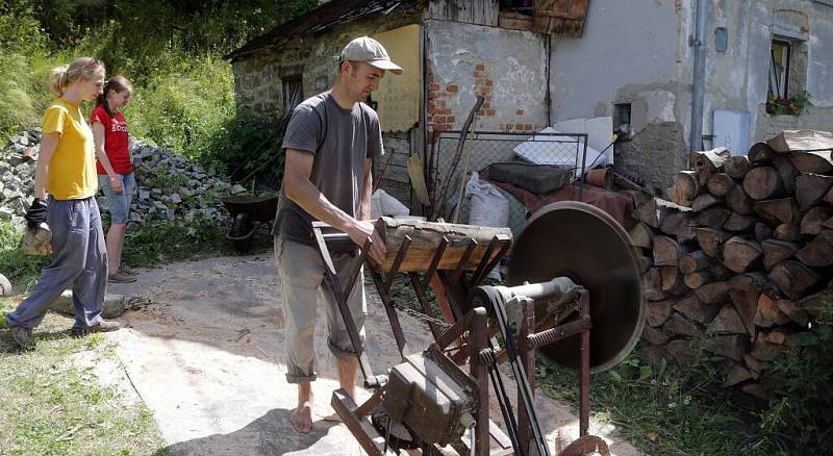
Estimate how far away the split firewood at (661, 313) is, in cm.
454.3
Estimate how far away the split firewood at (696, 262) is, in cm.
428.9
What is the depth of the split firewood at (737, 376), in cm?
415.2
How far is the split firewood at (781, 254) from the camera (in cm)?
393.2
